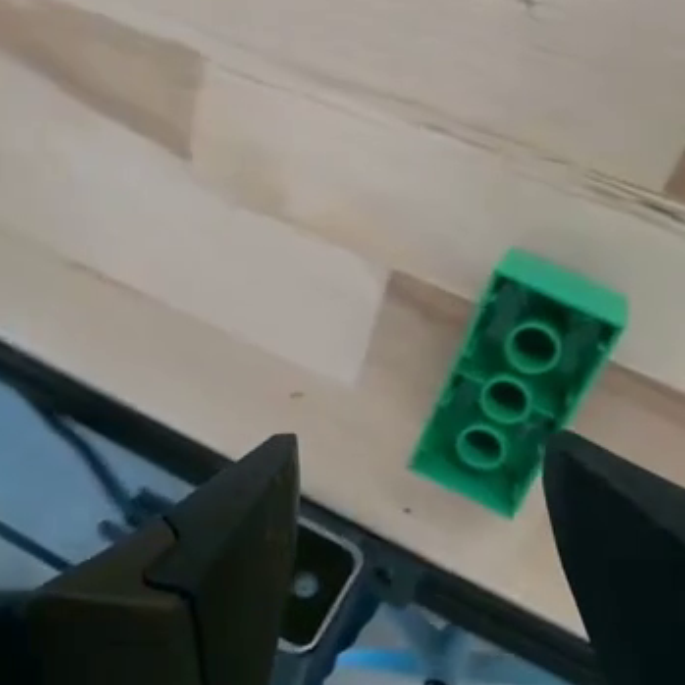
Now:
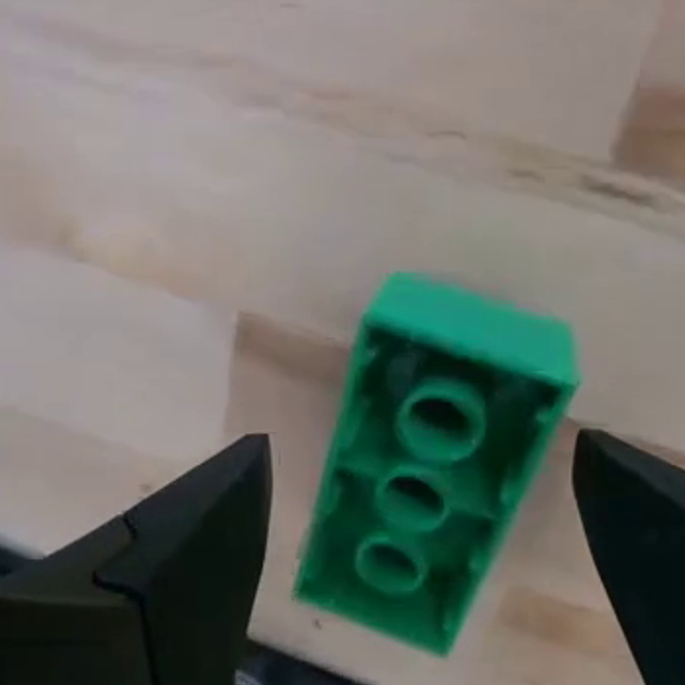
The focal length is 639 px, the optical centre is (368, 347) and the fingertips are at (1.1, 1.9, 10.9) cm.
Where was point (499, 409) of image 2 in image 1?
[570, 342]
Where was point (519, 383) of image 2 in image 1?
[588, 323]
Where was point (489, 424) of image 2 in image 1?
[563, 352]
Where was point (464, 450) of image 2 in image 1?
[545, 366]
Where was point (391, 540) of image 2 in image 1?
[486, 428]
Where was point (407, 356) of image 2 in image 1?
[518, 299]
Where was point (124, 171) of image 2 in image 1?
[330, 163]
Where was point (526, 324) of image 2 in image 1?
[596, 289]
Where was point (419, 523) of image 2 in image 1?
[507, 417]
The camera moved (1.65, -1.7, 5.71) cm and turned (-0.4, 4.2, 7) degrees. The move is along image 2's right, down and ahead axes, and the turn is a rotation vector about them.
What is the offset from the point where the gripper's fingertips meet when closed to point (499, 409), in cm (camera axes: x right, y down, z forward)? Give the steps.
Match in image 1: (570, 342)
Lens distortion: small
Corrected for the turn = (570, 342) rotated by (0.4, -4.2, -7) degrees = (517, 316)
Disparity in y = 316 - 409 = -93 px
Pixels from centre = 316 - 347 = -31 px
Depth = (focal length · move down - pixels from centre · move ahead) / disparity = (639 · (-1.7) - (-31) · 5.71) / (-93) = (-1086.3 - (-177.01)) / (-93) = -909.29 / (-93) = 9.8 cm
Right of the camera = (x - centre x) · depth / focal length = (499 - 368) · 9.8 / 639 = 2.0 cm
Down from the camera = (y - centre y) · depth / focal length = (409 - 347) · 9.8 / 639 = 1.0 cm
From the fingertips = (right, down, depth) - fingertips = (2.0, 1.0, 9.8) - (1.1, 1.9, 10.9) = (0.9, -0.9, -1.1) cm
Would closing now pinch that exact spot? maybe
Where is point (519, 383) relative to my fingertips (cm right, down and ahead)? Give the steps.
Match in image 1: (588, 323)
Lens distortion: small
Corrected for the turn = (588, 323) rotated by (0.4, -4.2, -7) degrees = (532, 296)
Disparity in y = 296 - 383 = -87 px
Pixels from centre = 296 - 347 = -51 px
Depth = (focal length · move down - pixels from centre · move ahead) / disparity = (639 · (-1.7) - (-51) · 5.71) / (-87) = (-1086.3 - (-291.21)) / (-87) = -795.09 / (-87) = 9.1 cm
Right of the camera = (x - centre x) · depth / focal length = (519 - 368) · 9.1 / 639 = 2.2 cm
Down from the camera = (y - centre y) · depth / focal length = (383 - 347) · 9.1 / 639 = 0.5 cm
From the fingertips = (right, down, depth) - fingertips = (2.2, 0.5, 9.1) - (1.1, 1.9, 10.9) = (1.1, -1.4, -1.8) cm
Would closing now pinch that exact spot? no
